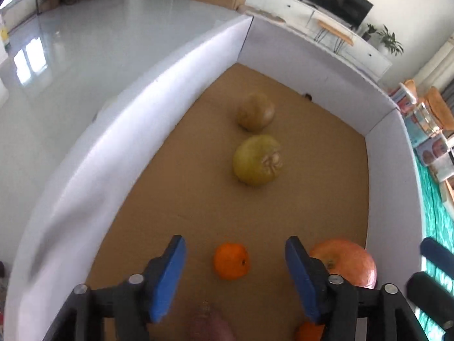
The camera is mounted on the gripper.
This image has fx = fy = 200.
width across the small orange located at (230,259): 2.9cm.
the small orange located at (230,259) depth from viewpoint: 15.1cm.
